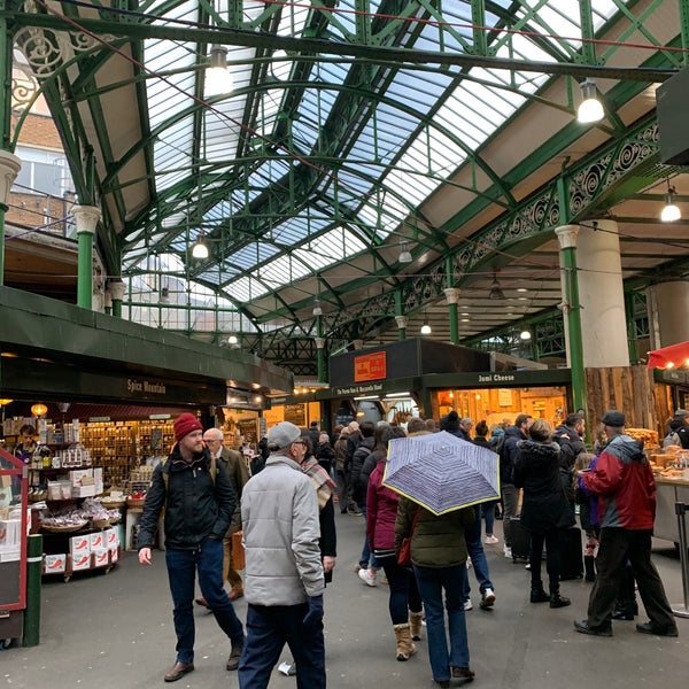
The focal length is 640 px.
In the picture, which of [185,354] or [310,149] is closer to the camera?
[185,354]

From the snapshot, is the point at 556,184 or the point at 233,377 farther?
the point at 556,184

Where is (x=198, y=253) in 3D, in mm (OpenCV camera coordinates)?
(-3451, -2152, 14992)

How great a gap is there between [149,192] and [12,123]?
11433 mm

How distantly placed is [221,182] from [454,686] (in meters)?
21.8

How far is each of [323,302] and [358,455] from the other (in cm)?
2192

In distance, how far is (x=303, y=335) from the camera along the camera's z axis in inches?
1193

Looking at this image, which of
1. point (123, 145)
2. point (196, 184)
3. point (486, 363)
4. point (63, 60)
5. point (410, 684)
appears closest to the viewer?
point (410, 684)

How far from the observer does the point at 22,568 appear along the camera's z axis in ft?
17.0

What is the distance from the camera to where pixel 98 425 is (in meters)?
12.3

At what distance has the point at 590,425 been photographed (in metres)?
13.8

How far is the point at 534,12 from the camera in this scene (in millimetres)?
8703

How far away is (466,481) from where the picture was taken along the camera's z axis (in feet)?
13.0

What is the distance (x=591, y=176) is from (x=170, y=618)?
39.5 ft

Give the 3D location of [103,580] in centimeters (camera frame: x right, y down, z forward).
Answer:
(-279, 274, 738)

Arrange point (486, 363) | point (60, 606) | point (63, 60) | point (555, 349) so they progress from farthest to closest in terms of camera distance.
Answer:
point (555, 349) > point (486, 363) > point (63, 60) > point (60, 606)

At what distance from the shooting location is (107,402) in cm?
955

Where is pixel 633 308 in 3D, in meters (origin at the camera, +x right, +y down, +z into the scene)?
(11.24, -1.41, 24.75)

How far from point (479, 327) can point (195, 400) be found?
20941 mm

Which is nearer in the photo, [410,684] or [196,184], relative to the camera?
[410,684]

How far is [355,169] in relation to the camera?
64.1 feet

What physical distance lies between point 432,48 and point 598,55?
11.9 feet

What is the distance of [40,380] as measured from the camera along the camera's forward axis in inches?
293
